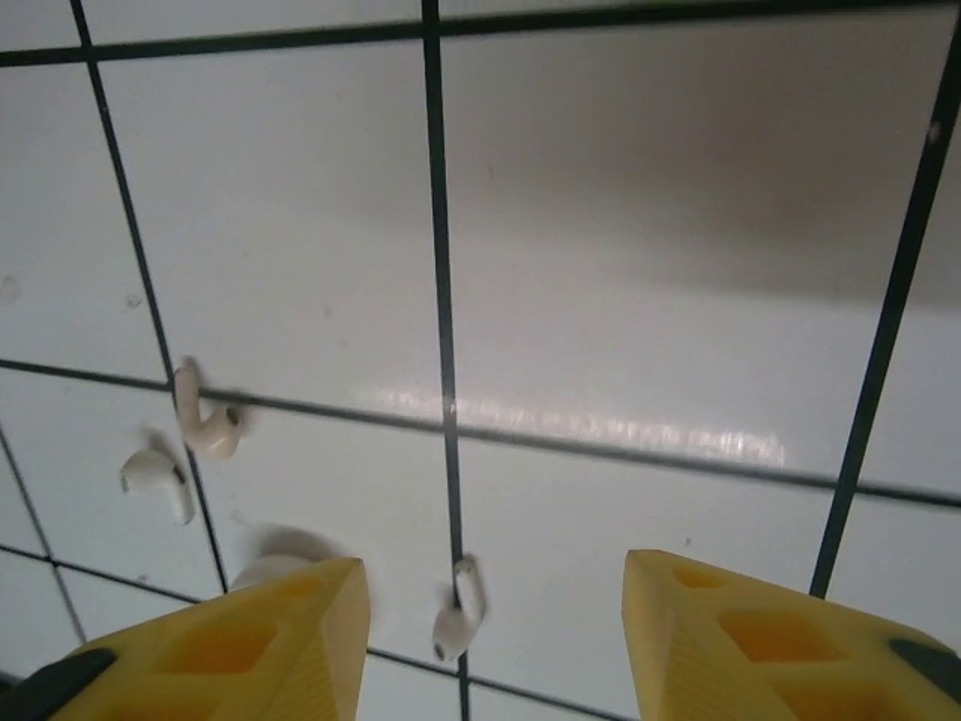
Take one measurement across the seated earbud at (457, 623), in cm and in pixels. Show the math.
True size ≈ 3.0 cm
Edges: (445, 660), (477, 568)
Size in pixels = √((477 − 445)² + (660 − 568)²) = 97 px
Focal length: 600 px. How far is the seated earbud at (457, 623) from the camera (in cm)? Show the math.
Distance from the camera = focal length × true size / size in pixels = 600 × 3.0 / 97 = 18.6 cm
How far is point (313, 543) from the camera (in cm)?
20.6
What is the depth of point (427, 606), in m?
0.20
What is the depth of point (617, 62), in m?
0.12
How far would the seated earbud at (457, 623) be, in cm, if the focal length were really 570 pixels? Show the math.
Distance from the camera = focal length × true size / size in pixels = 570 × 3.0 / 97 = 17.6 cm
